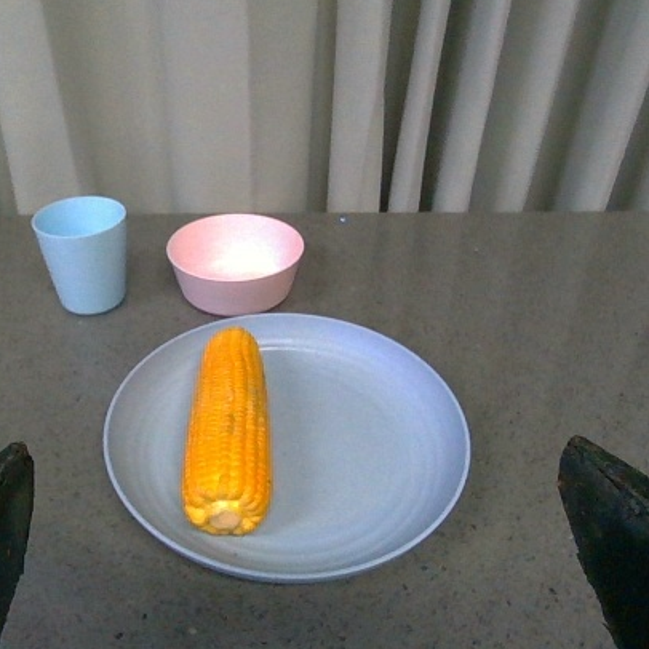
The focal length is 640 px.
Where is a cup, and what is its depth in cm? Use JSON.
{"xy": [83, 258], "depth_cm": 50.4}
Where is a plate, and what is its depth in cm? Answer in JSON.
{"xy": [366, 422], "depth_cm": 42.5}
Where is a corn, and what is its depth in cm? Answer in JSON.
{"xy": [226, 475], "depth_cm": 33.7}
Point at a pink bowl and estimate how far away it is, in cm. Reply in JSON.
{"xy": [235, 259], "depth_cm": 59.9}
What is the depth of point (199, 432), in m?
0.367
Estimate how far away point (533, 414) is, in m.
0.437
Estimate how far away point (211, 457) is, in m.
0.347
